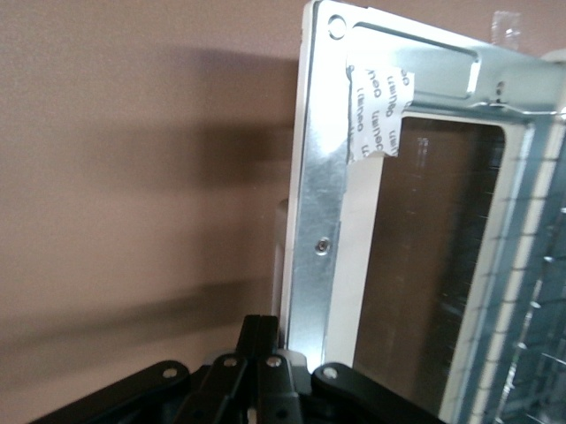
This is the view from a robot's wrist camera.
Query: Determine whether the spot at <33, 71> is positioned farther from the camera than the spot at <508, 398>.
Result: Nope.
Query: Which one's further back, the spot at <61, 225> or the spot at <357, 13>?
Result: The spot at <61, 225>.
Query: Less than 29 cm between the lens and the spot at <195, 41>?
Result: Yep.
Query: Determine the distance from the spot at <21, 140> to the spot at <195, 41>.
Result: 8.1 cm.
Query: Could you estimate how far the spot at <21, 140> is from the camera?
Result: 13.3 cm.
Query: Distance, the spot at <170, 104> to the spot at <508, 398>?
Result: 28.5 cm.
